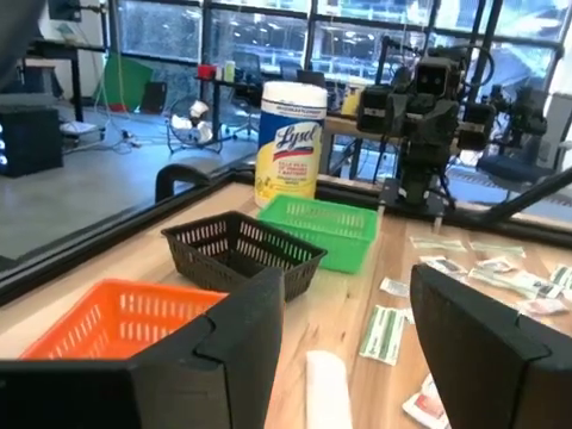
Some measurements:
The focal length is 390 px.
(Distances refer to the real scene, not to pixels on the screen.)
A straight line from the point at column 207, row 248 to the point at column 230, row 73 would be 429 centimetres long.
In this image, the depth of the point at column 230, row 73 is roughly 443 centimetres.
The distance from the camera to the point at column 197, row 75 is 441 centimetres.
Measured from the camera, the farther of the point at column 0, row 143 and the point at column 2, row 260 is the point at column 0, row 143.
